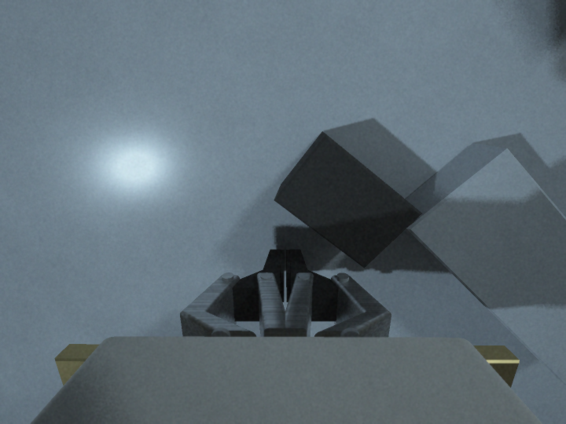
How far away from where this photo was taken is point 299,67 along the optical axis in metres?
0.106

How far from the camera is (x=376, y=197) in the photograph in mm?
93

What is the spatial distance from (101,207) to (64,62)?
0.067 meters

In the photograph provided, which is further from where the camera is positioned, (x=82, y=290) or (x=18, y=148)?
(x=82, y=290)

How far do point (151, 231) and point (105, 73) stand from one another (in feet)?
0.248

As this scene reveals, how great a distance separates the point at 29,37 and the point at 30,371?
218mm

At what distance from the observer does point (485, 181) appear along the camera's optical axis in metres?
0.093

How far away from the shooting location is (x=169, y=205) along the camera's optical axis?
0.435 ft

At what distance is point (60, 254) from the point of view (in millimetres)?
150

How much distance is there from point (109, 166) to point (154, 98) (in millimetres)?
42

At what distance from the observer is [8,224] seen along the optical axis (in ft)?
0.479

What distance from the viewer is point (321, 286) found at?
99mm

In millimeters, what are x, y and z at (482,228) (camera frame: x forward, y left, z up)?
(99, -76, -6)

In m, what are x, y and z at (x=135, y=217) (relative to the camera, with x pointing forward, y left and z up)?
(0.137, 0.078, -0.003)

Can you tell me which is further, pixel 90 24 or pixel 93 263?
pixel 93 263

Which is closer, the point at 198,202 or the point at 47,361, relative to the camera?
the point at 198,202

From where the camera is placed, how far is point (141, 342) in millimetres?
61
